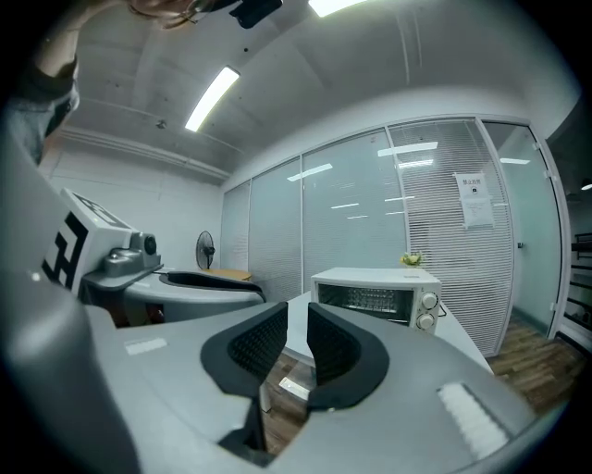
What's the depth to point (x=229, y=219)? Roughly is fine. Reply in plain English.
Relative to the camera, point (x=229, y=219) sits at a depth of 2.8 meters.
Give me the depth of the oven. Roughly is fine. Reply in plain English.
In camera coordinates, the oven has a depth of 0.6 meters.
